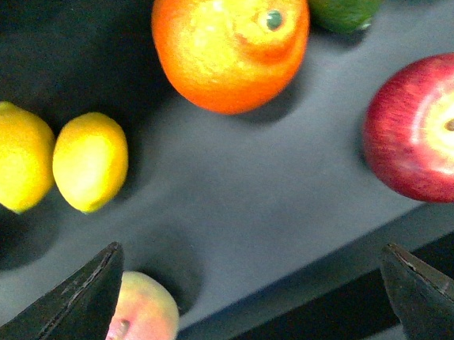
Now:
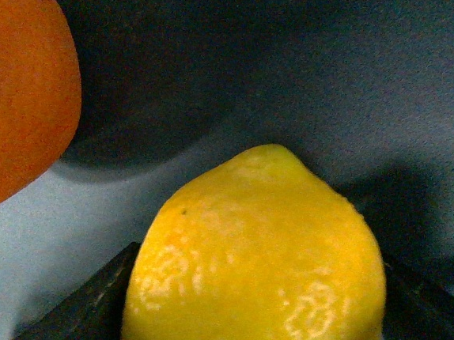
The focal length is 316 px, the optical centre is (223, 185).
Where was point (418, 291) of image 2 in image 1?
on the gripper
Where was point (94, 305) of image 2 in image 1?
on the gripper
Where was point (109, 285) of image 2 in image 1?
on the gripper
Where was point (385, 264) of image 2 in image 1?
on the gripper
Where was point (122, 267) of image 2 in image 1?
on the gripper
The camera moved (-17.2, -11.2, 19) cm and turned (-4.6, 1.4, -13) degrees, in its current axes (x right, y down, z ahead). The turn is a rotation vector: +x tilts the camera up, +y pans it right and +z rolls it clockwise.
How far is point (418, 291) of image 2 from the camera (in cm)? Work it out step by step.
Same point in image 1: it moves with the camera, so can't triangulate
Depth by eye ≈ 7.5 cm
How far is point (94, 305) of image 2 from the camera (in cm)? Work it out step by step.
Same point in image 1: it moves with the camera, so can't triangulate
Depth by eye ≈ 7.0 cm
